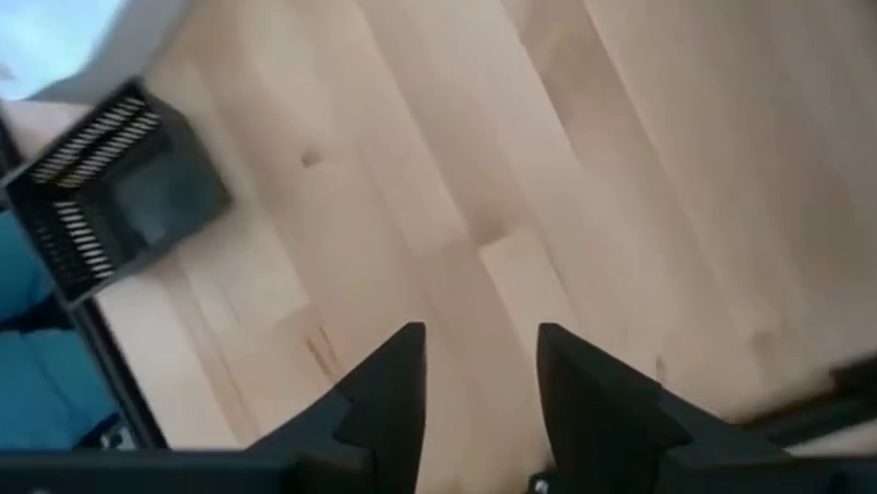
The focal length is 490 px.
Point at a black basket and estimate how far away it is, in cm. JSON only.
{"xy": [121, 191], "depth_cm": 42.0}
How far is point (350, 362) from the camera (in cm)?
39.9
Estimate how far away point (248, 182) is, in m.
0.400
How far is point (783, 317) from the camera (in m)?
0.337
